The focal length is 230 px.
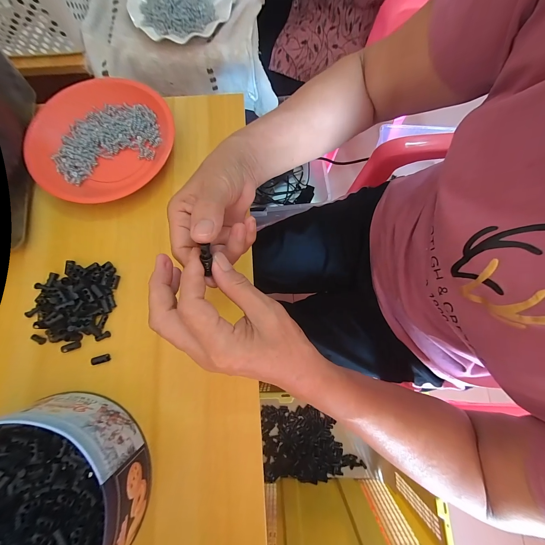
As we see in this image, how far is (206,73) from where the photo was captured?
0.440 meters

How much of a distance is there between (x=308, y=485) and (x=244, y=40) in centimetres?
107.1

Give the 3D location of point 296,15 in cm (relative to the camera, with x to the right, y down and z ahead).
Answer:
(5.6, -60.2, 54.8)

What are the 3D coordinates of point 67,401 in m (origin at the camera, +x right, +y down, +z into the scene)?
(-0.216, 0.136, 0.247)

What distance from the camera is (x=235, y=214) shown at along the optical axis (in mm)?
252

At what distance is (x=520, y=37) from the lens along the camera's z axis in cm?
15.7

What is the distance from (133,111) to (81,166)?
109mm

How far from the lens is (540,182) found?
0.518 feet

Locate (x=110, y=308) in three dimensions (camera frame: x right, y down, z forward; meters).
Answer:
(-0.201, 0.045, 0.291)

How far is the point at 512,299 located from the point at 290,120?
0.845ft

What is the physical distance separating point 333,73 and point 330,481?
0.947 meters

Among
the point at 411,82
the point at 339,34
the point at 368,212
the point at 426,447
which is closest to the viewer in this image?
the point at 426,447

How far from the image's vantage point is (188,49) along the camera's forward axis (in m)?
0.411

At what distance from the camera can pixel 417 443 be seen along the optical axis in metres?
0.208

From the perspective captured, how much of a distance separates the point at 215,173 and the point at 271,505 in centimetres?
82.0

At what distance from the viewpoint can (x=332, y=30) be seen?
510 millimetres

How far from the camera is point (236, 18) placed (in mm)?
411

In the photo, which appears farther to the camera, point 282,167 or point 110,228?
point 110,228

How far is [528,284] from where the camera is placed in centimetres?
16.5

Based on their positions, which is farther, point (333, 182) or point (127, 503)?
point (333, 182)

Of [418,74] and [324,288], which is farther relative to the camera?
[324,288]

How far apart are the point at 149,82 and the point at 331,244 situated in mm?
464

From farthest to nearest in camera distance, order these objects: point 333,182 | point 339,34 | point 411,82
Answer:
point 333,182, point 339,34, point 411,82
